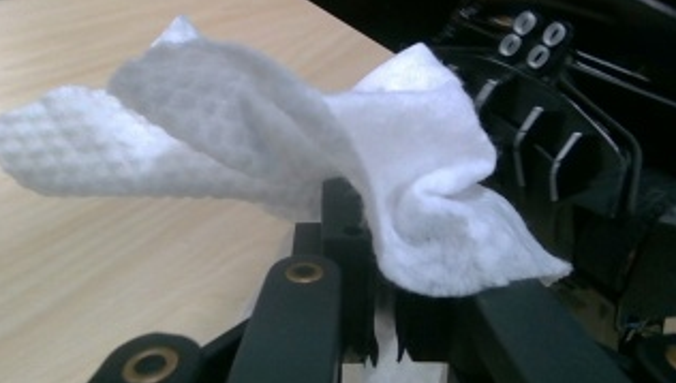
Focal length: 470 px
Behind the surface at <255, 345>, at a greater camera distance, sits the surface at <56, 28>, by 21.9 centimetres.
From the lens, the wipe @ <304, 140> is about 8.8 centimetres away.
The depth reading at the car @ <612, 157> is 7.7 centimetres.
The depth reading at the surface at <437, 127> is 7.9 centimetres.
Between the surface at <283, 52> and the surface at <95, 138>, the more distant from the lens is the surface at <283, 52>.
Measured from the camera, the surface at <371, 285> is 7.8 centimetres away.
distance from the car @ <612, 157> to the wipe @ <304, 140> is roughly 5.3 centimetres
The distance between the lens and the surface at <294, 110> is 8.6 centimetres.
